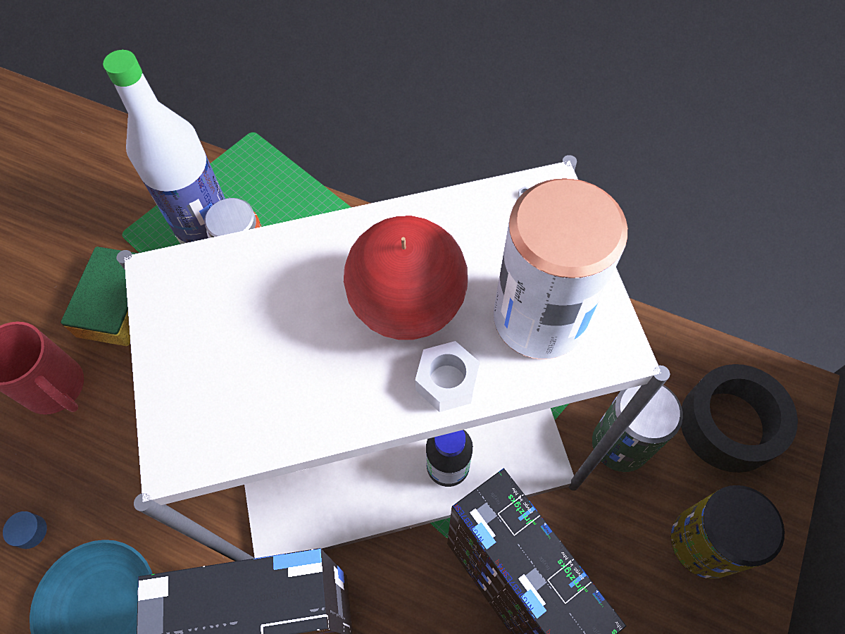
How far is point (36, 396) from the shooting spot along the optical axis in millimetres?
785

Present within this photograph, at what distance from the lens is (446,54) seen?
6.291 ft

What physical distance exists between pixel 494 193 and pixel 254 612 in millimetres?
375

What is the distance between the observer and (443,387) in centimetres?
48.0

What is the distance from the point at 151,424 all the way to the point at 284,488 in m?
0.322

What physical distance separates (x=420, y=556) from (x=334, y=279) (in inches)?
14.71

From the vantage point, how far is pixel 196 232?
85.8cm

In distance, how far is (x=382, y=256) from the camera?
0.439 metres

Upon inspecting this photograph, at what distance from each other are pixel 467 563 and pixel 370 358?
1.026 ft

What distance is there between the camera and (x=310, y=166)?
5.762ft

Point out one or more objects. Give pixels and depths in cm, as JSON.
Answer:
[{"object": "cylinder", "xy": [24, 530], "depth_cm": 75.1}, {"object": "sponge", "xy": [100, 301], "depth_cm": 84.9}]

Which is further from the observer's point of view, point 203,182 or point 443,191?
point 203,182

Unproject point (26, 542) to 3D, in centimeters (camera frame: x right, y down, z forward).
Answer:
(-41.8, 23.7, 74.6)

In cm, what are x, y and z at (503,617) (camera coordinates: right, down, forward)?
(8.0, 29.4, 69.2)

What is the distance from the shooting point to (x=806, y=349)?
1.523 m

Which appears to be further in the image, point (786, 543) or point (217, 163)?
point (217, 163)

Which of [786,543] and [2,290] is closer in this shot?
[786,543]

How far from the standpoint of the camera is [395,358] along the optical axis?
0.490 m
